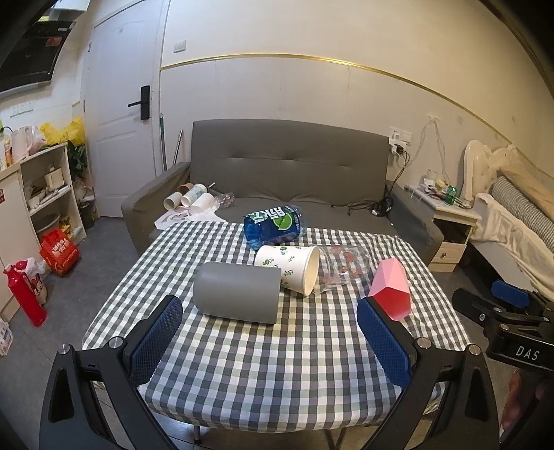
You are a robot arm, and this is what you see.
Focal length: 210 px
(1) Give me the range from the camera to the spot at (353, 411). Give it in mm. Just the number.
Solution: 152
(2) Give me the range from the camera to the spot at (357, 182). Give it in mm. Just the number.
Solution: 1105
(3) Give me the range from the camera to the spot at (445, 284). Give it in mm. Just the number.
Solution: 996
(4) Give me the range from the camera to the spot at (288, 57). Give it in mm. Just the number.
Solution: 906
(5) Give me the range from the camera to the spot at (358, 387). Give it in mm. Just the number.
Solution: 177
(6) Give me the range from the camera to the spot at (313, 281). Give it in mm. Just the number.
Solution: 319
